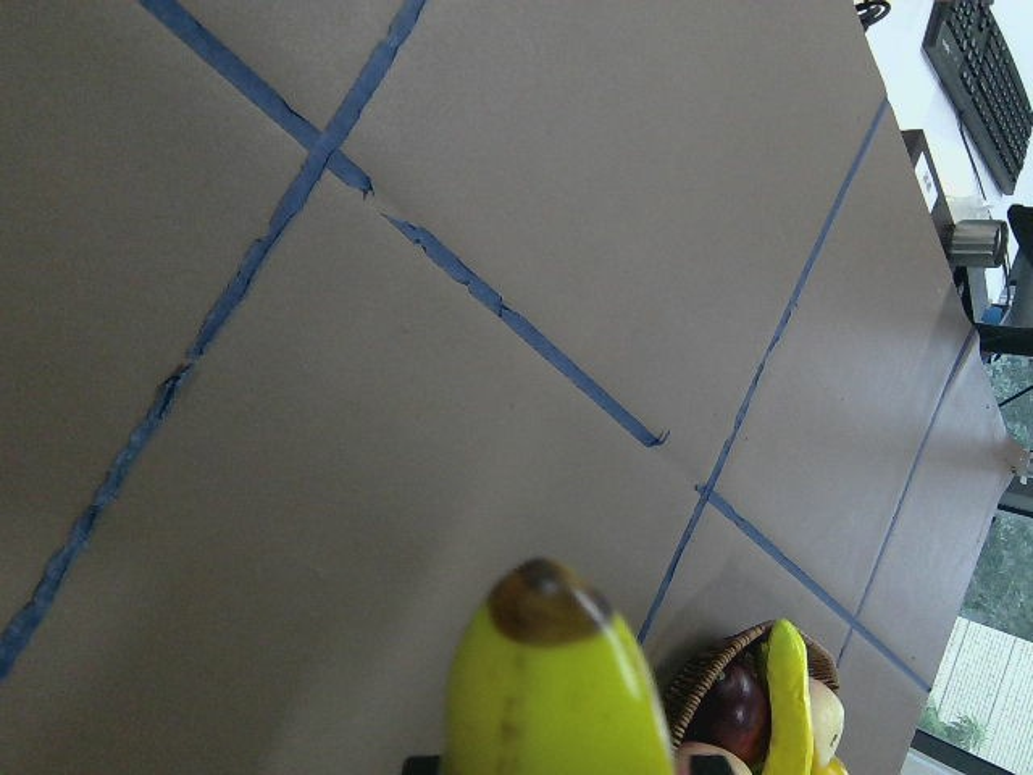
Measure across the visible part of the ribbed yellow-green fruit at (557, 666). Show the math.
Real size ≈ 3.7 cm
Edges: (452, 666), (646, 666)
Apparent size = 646 − 452 = 194 px
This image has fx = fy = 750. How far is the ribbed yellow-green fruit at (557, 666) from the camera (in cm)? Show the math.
Distance from the camera = focal length × real size ÷ apparent size = 750 × 3.7 ÷ 194 = 14.3 cm
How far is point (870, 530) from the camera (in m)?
0.83
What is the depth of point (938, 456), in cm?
94.4
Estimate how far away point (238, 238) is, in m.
0.30
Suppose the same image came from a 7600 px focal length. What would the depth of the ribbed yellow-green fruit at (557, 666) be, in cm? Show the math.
Distance from the camera = focal length × real size ÷ apparent size = 7600 × 3.7 ÷ 194 = 144.9 cm
